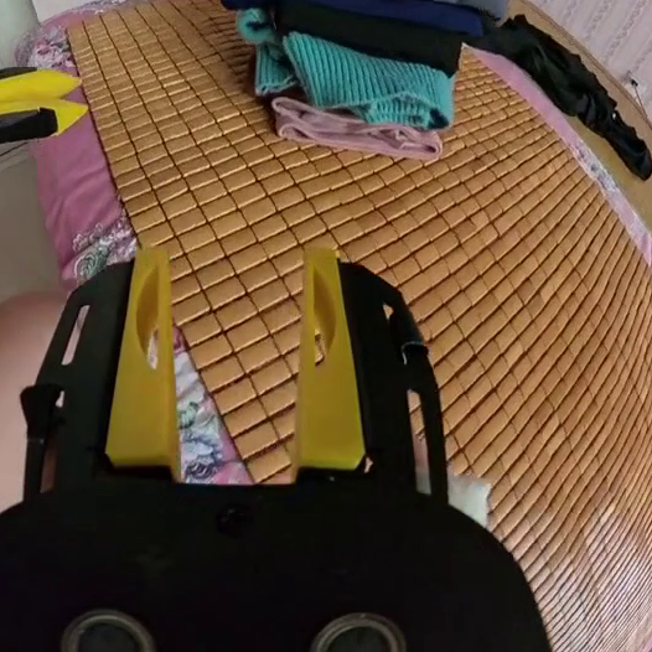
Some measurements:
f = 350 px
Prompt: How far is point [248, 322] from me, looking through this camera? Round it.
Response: approximately 34 cm

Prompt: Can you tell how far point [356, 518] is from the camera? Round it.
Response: approximately 5 cm

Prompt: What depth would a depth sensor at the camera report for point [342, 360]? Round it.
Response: approximately 8 cm

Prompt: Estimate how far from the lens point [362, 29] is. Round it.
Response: approximately 29 cm

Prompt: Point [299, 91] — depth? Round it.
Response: approximately 38 cm

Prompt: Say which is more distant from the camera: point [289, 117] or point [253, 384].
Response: point [289, 117]

